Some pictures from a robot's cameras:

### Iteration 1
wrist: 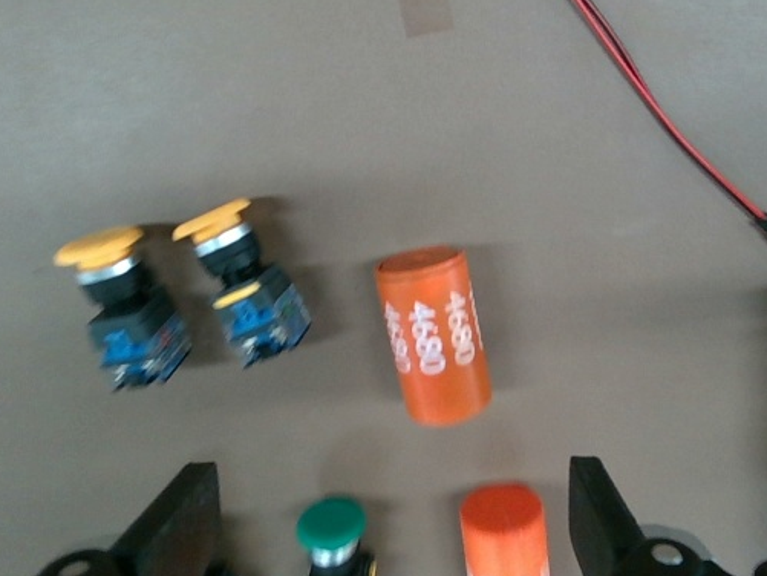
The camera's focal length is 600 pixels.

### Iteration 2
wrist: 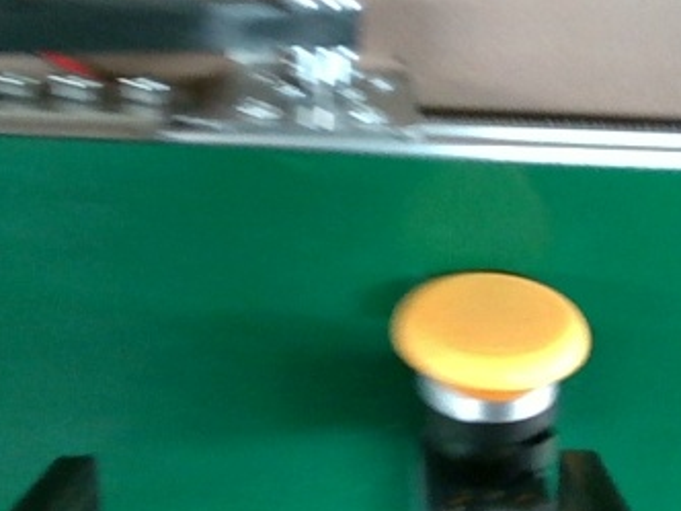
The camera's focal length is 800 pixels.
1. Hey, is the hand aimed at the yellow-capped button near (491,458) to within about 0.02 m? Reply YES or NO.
NO
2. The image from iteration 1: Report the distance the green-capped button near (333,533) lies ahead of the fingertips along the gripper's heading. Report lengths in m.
0.149
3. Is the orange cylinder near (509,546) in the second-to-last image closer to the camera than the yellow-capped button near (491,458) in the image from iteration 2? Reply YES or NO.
NO
